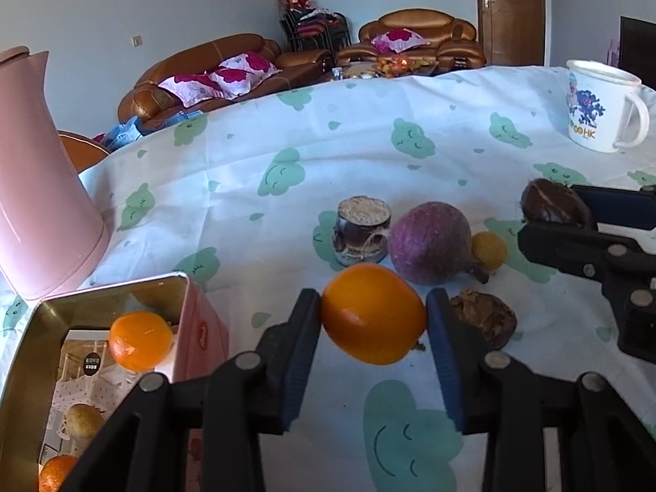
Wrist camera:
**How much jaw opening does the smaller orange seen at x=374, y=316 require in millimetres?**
37 millimeters

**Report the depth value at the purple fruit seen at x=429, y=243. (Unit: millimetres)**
173 millimeters

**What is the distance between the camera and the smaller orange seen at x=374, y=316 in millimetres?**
105 millimeters

